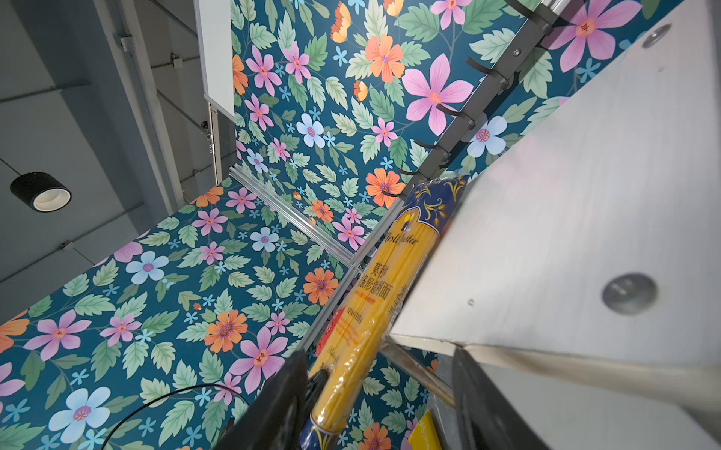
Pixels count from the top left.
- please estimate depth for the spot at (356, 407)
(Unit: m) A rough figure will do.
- Approximately 0.72 metres
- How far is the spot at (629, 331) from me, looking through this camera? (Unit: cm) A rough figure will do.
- Approximately 6 centimetres
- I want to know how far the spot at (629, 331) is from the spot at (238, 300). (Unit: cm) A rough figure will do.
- Approximately 84 centimetres
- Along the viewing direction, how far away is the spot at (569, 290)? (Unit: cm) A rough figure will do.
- Approximately 9 centimetres
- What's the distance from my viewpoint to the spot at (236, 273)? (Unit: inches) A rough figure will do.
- Approximately 30 inches
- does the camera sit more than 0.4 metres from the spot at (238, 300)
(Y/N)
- Y
